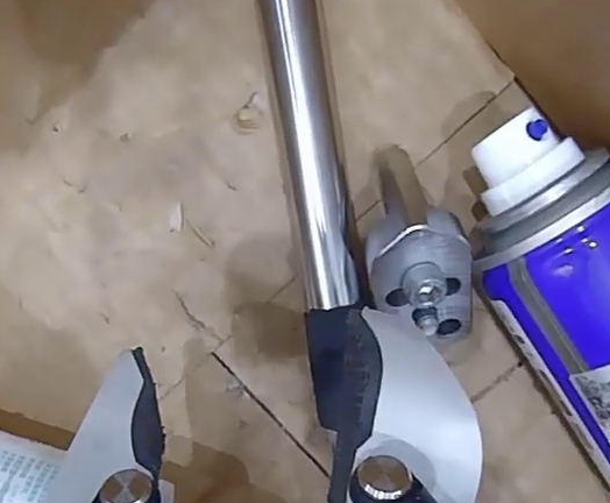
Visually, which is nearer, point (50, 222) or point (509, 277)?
point (509, 277)

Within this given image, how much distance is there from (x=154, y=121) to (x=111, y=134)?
1.2cm

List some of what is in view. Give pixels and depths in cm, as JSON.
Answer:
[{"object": "tube", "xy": [299, 94], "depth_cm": 14.6}]

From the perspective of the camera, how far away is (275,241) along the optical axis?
154mm

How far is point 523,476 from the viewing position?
0.158 meters

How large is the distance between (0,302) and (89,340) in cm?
2.6

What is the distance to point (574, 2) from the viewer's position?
4.43 inches

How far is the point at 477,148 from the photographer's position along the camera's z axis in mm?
135

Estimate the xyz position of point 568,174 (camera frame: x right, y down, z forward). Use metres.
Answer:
(0.055, -0.016, 0.123)

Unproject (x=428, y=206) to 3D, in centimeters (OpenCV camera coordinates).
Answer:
(2.7, -1.0, 13.7)

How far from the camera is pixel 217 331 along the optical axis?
0.156 m

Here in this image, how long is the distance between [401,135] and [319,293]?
48mm

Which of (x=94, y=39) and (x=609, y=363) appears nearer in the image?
(x=609, y=363)

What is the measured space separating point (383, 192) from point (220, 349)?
62mm

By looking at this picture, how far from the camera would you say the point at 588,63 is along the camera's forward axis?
12.1 centimetres

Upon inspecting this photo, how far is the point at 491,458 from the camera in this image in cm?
15.7

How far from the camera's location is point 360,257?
148 millimetres

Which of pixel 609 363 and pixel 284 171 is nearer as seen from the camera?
pixel 609 363
